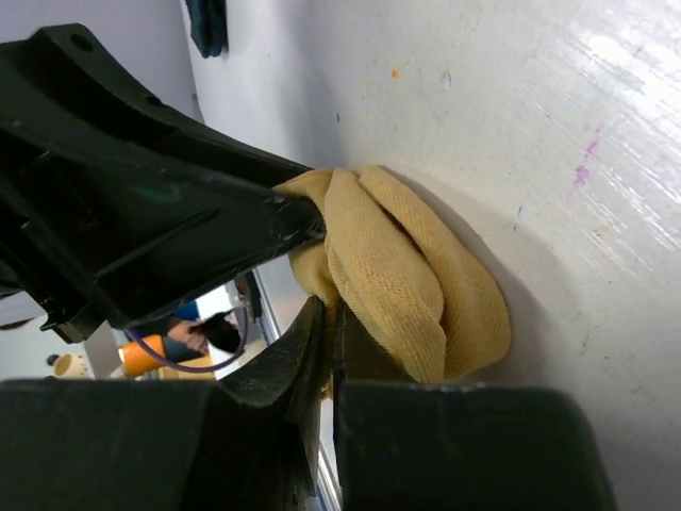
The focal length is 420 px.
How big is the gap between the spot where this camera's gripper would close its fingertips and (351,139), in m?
0.057

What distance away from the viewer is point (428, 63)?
0.090m

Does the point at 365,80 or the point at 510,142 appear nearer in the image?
the point at 510,142

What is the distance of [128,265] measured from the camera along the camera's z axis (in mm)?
151

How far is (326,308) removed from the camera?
0.129 m

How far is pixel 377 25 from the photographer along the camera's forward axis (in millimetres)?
105

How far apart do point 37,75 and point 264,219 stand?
10.0cm

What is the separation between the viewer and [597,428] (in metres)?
0.071

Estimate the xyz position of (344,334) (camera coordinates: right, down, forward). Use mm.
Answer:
(-1, 20, 104)

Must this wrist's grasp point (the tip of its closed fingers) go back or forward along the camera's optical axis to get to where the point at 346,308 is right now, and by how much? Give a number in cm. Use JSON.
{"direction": "back", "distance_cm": 2.2}

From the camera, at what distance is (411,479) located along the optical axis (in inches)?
1.16

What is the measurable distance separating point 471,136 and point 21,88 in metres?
0.134

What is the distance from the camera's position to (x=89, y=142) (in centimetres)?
12.6

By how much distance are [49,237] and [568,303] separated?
0.149 metres

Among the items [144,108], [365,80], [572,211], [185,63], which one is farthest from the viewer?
[185,63]

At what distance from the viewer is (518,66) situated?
0.222 ft

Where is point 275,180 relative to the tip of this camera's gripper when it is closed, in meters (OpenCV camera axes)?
(-0.022, -0.046, 0.007)

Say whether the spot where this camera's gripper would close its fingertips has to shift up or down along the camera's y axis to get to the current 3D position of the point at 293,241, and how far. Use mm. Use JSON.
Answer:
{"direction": "up", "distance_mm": 22}

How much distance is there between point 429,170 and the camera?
100 mm

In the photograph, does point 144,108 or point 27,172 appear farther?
point 144,108

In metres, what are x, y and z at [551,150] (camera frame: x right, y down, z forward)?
(0.032, -0.016, 0.066)

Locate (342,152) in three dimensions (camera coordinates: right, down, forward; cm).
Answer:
(-0.3, -3.5, 14.8)

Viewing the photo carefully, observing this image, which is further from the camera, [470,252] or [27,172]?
[27,172]

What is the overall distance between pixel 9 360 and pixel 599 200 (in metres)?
2.020

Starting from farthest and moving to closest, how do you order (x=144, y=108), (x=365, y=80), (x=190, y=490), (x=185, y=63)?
(x=185, y=63)
(x=144, y=108)
(x=365, y=80)
(x=190, y=490)

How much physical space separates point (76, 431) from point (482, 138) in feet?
0.249

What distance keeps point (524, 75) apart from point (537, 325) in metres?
0.045
